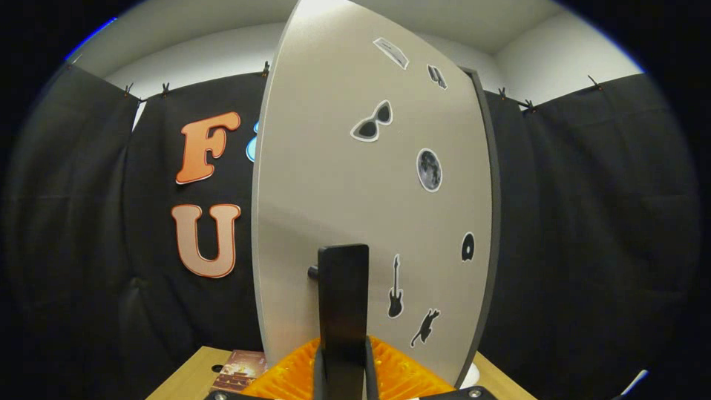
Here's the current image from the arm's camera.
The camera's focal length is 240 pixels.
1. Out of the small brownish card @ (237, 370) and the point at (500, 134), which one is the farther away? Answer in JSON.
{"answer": "point at (500, 134)"}
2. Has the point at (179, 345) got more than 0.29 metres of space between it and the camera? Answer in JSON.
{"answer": true}
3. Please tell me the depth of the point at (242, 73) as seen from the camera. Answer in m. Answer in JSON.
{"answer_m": 0.798}
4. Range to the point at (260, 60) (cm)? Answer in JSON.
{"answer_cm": 81.5}
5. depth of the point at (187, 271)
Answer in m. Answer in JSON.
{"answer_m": 0.662}
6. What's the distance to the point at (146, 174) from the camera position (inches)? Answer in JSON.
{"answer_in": 26.6}
